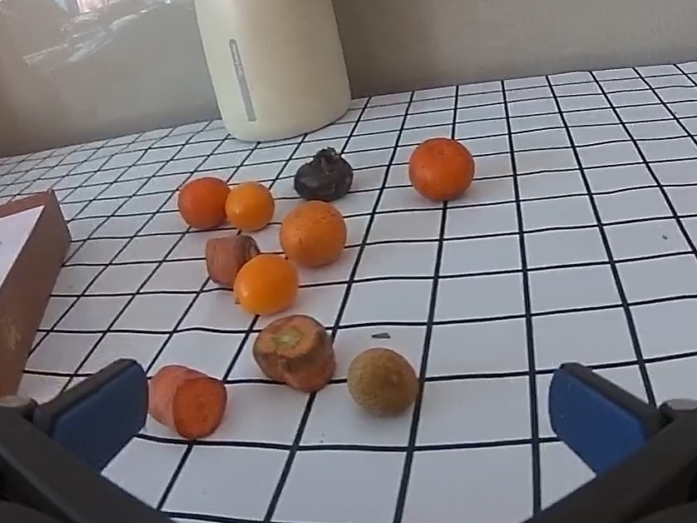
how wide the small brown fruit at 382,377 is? 2.9cm.
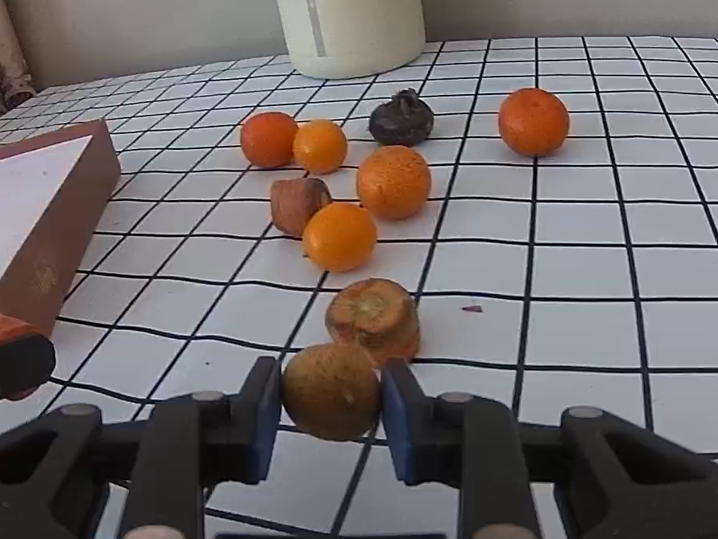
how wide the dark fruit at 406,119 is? 4.1cm.
